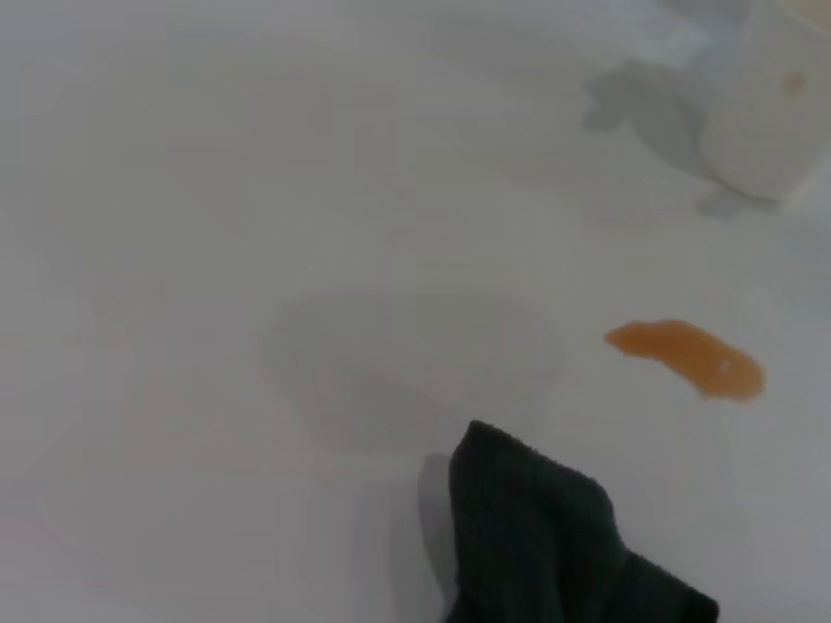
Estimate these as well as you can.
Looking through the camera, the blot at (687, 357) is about 29.1 cm away.
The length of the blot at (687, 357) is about 5.2 cm.
